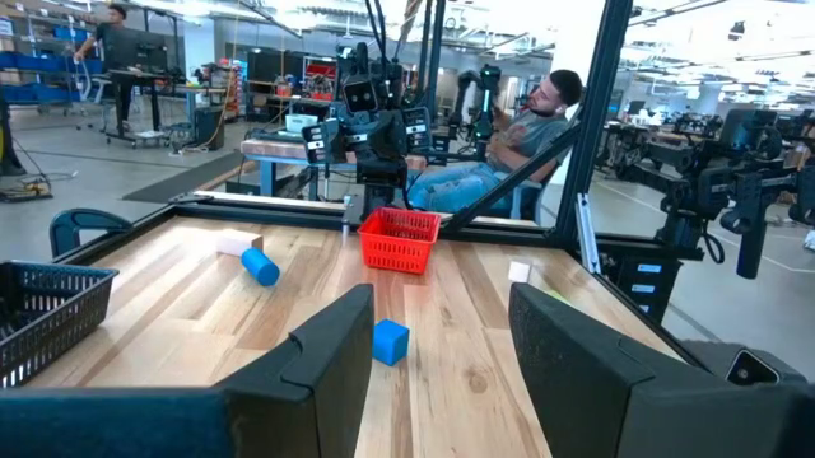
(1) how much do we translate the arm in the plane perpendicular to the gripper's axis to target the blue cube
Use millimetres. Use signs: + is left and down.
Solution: +29, +173
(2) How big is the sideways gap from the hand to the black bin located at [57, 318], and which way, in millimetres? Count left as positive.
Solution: +303
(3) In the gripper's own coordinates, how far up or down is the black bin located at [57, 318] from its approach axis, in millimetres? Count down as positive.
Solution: +127
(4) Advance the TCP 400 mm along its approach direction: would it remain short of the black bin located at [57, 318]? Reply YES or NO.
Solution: NO
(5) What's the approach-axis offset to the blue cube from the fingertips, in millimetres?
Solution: 248
